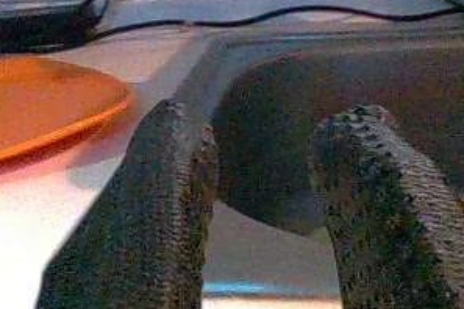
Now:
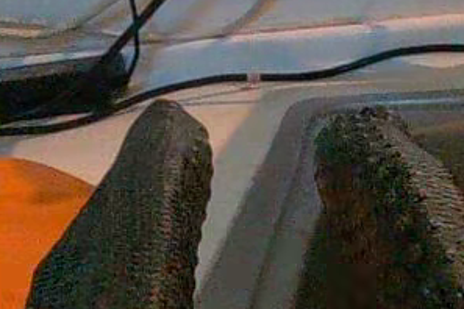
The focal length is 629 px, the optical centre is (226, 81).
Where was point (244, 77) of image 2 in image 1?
[182, 22]
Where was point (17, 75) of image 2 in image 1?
[15, 15]
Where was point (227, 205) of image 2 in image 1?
[173, 83]
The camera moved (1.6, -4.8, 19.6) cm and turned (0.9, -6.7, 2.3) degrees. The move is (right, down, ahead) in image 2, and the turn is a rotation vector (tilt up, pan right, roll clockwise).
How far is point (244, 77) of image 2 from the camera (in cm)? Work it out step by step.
Match in image 1: (182, 22)
Lens distortion: small
Without the rotation = (182, 22) rotated by (-0.9, 6.7, -2.3) degrees = (254, 32)
Parallax in y = 32 - 77 = -45 px
Pixels from centre = 32 - 81 = -49 px
Depth = (focal length * move down - pixels from centre * move ahead) / parallax = (629 * (-4.8) - (-49) * 19.6) / (-45) = (-3019.2 - (-960.4)) / (-45) = -2058.8 / (-45) = 45.8 cm
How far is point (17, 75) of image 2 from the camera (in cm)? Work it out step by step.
Match in image 1: (15, 15)
Lens distortion: small
Without the rotation = (15, 15) rotated by (-0.9, 6.7, -2.3) degrees = (92, 34)
Parallax in x = 92 - 17 = 75 px
Pixels from centre = 92 - 226 = -134 px
Depth = (focal length * move right - pixels from centre * move ahead) / parallax = (629 * 1.6 - (-134) * 19.6) / 75 = (1006.4 - (-2626.4)) / 75 = 3632.8 / 75 = 48.4 cm
